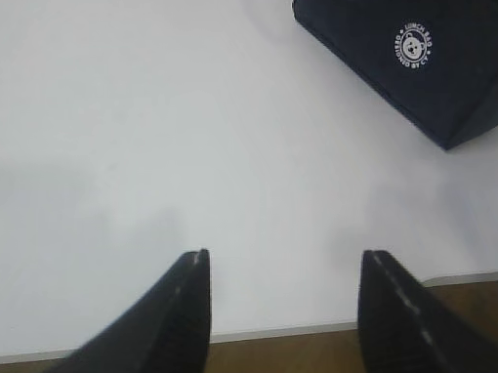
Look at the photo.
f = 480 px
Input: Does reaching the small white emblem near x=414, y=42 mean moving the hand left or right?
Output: right
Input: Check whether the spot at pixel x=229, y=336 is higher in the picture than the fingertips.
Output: nope
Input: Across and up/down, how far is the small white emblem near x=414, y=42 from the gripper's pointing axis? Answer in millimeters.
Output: right 90 and up 33
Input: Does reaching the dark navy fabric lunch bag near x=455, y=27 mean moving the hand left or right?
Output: right
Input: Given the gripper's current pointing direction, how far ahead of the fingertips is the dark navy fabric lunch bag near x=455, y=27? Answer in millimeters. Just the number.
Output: 215
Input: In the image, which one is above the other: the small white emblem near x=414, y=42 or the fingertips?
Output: the small white emblem near x=414, y=42
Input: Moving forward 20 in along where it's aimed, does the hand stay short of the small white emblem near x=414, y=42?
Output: nope
